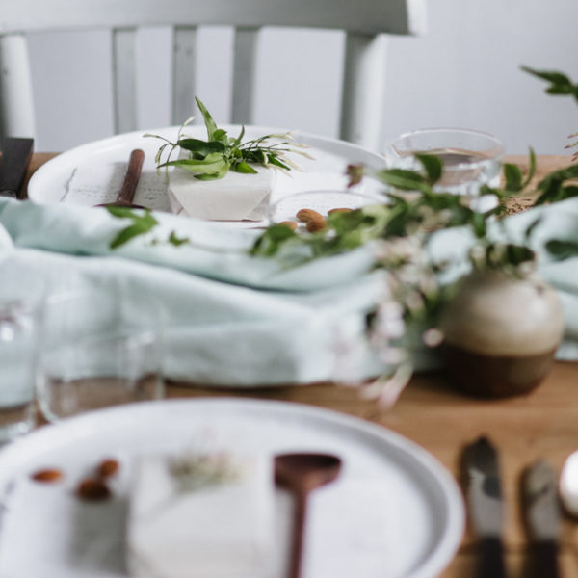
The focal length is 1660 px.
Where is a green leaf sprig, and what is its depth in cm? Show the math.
Location: (224, 151)
Edge pixels: (157, 150), (307, 152)
Size in pixels = sqrt((307 - 157)^2 + (152 - 150)^2) = 150 px
Actual size ≈ 12.7 cm
Depth = focal length * actual size / size in pixels = 1660 * 12.7 / 150 = 140.5 cm
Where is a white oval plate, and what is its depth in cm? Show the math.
Location: (115, 152)
Edge pixels: (31, 176), (381, 159)
Size in pixels = sqrt((381 - 31)^2 + (176 - 159)^2) = 350 px
Actual size ≈ 31.7 cm
Depth = focal length * actual size / size in pixels = 1660 * 31.7 / 350 = 150.3 cm
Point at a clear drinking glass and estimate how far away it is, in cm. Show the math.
Location: (98, 351)
Edge pixels: (39, 406), (152, 301)
Size in pixels = sqrt((152 - 39)^2 + (406 - 301)^2) = 154 px
Actual size ≈ 10.1 cm
Depth = focal length * actual size / size in pixels = 1660 * 10.1 / 154 = 108.9 cm
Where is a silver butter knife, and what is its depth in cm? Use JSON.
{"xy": [489, 544], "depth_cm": 94.4}
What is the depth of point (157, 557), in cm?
89.5
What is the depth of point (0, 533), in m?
0.935
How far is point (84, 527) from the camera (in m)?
0.943
